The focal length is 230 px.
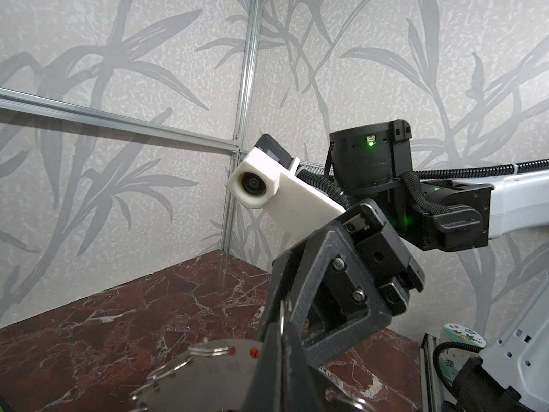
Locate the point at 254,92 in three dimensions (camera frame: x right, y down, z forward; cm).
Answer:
(-7.1, -39.1, 85.6)

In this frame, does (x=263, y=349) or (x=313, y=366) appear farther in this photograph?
(x=313, y=366)

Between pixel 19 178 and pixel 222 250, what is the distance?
0.615m

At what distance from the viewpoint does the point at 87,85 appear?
0.492 metres

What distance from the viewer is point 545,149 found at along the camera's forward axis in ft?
1.591

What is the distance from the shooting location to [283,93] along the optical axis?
79.6 cm

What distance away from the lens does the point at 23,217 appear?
45.7cm

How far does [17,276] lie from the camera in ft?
1.537

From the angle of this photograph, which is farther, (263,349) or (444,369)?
(444,369)

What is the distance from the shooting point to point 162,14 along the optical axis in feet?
1.903

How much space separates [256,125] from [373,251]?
2.587ft

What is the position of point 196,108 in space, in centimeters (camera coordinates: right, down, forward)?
(-23.8, -28.2, 72.0)

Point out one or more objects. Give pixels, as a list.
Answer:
- keyring [202, 374]

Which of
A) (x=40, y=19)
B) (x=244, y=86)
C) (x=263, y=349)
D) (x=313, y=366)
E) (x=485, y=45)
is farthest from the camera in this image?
(x=244, y=86)

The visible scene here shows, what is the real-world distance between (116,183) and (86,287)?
9.66 inches

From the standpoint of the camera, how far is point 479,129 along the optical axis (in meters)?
0.539

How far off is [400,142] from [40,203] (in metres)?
0.639

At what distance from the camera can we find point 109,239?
1.956 ft
